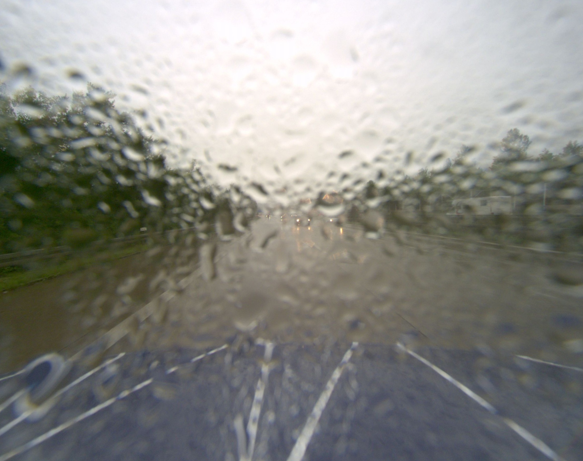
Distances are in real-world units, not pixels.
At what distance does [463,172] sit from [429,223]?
4700cm

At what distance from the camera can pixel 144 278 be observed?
659 centimetres

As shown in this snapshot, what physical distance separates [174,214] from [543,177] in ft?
155

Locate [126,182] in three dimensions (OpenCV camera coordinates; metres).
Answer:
(-12.13, -3.48, 16.98)

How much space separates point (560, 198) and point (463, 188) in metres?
16.1

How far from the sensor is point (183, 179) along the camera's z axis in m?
31.1

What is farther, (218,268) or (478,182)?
(478,182)

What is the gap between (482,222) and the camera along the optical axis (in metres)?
15.7

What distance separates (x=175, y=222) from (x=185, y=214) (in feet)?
7.56

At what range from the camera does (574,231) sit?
9.72m

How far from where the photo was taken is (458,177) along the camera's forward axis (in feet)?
182

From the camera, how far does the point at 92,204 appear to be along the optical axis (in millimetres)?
14795

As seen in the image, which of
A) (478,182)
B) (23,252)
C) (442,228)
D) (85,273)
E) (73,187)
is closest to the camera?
(85,273)

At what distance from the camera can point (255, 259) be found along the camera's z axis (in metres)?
9.10

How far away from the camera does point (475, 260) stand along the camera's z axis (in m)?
8.43

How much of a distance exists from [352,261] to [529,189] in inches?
1699

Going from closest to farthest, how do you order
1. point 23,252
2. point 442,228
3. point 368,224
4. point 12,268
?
1. point 12,268
2. point 23,252
3. point 442,228
4. point 368,224

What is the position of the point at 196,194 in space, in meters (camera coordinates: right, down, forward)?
(-12.90, -4.75, 32.04)

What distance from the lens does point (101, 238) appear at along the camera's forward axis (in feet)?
44.7

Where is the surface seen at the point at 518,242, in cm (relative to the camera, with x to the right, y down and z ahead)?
(954, 48, 1143)

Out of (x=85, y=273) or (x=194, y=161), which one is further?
(x=194, y=161)

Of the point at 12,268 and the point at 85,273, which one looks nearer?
the point at 12,268

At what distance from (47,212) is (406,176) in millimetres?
77230
